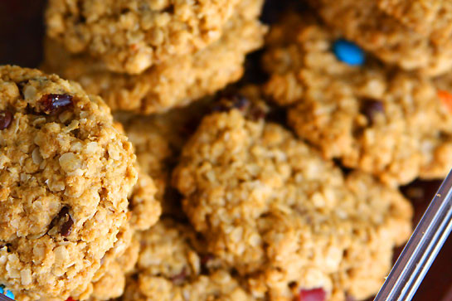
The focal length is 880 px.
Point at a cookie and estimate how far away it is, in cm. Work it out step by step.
Pixel: (172, 71)
Endpoints: (44, 70), (261, 43)
Size in pixels = sqrt((261 - 44)^2 + (70 - 43)^2) = 219 px
Physical size: about 6.7 cm
Distance = focal length * physical size / size in pixels = 880 * 6.7 / 219 = 26.9 cm
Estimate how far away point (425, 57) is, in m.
0.274
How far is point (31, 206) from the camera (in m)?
0.217
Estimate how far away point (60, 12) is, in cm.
26.3
